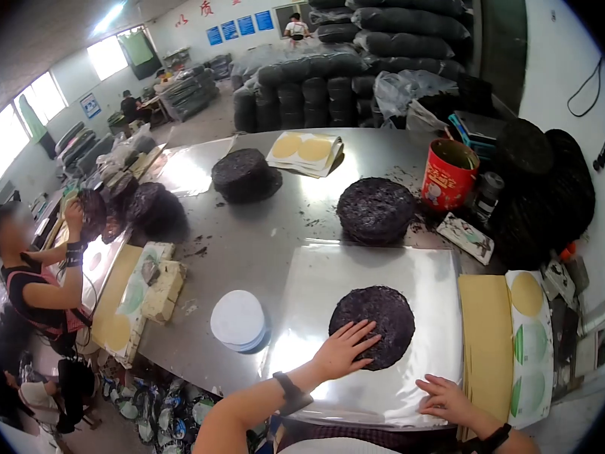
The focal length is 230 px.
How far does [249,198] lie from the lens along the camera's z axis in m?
0.824

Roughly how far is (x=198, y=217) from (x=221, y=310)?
43.8 centimetres

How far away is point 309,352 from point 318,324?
7.0 cm

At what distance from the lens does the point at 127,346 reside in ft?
1.591

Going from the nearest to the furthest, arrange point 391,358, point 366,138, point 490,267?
point 391,358
point 490,267
point 366,138

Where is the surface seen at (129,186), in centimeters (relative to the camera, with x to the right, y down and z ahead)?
(-92.7, -22.5, 97.9)

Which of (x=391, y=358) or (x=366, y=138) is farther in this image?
(x=366, y=138)

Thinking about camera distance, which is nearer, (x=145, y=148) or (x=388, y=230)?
(x=388, y=230)

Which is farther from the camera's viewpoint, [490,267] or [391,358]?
[490,267]

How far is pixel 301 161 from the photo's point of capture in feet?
2.927

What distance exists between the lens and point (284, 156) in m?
0.942

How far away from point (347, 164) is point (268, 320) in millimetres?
694

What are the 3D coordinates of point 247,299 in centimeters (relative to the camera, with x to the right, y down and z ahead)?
(-14.0, 18.5, 56.4)

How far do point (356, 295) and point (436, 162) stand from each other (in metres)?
0.437

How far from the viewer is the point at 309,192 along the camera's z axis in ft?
2.665

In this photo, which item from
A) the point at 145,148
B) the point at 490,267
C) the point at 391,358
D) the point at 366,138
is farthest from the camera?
the point at 145,148

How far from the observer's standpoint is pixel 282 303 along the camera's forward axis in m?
0.564

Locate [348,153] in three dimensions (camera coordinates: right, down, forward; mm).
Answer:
(203, -317, 964)

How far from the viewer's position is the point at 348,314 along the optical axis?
51.5 cm

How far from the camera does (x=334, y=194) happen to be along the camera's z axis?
31.44 inches

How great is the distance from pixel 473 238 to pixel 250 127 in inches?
75.65

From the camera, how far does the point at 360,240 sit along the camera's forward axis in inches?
24.22

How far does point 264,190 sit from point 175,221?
0.397 metres
